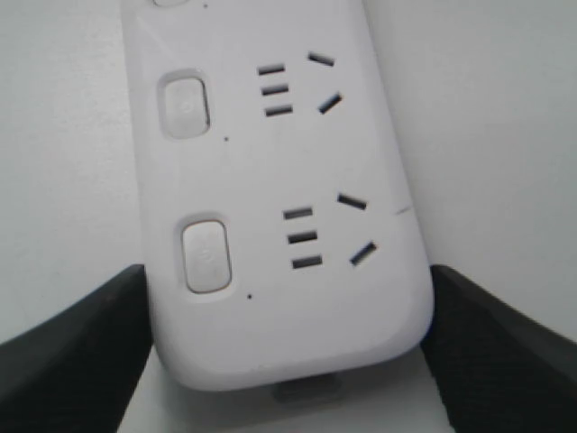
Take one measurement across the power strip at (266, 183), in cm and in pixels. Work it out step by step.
Real span ≈ 7.6 cm
Edges: (140, 200), (402, 166)
Span in the image = √((402 - 140)² + (200 - 166)²) = 264 px
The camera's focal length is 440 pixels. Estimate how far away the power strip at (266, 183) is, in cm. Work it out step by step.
Distance from the camera = focal length · real span / span in the image = 440 · 7.6 / 264 = 12.7 cm
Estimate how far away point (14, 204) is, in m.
0.15
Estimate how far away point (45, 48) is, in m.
0.17
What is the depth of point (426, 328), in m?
0.11
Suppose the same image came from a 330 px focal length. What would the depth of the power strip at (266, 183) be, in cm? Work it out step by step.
Distance from the camera = focal length · real span / span in the image = 330 · 7.6 / 264 = 9.5 cm
